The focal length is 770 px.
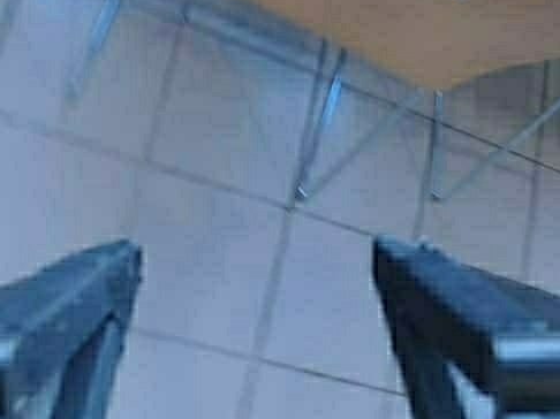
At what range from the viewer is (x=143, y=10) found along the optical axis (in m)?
1.36

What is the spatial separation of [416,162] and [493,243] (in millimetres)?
220

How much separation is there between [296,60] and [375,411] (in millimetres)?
664

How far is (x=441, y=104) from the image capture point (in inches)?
59.25

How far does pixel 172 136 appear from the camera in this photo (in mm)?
1333

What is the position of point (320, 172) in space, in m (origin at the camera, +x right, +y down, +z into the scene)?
(0.075, -0.069, 1.408)

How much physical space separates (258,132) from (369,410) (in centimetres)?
53.1

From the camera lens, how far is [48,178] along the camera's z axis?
4.068ft

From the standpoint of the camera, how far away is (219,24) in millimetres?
1411

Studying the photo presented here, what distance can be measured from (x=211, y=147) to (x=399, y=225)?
0.38 m

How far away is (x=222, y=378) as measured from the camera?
127.3 cm

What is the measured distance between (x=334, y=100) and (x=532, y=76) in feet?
1.52

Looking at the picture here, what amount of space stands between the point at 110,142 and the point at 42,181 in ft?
0.43

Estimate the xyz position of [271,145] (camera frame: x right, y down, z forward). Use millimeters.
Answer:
(-16, -116, 1393)

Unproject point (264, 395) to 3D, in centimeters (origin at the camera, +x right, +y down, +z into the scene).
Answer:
(-2.7, 31.7, 129.3)

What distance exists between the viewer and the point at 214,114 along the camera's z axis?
137.0cm

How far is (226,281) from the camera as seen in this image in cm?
130.8

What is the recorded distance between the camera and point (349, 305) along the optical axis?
1378 mm
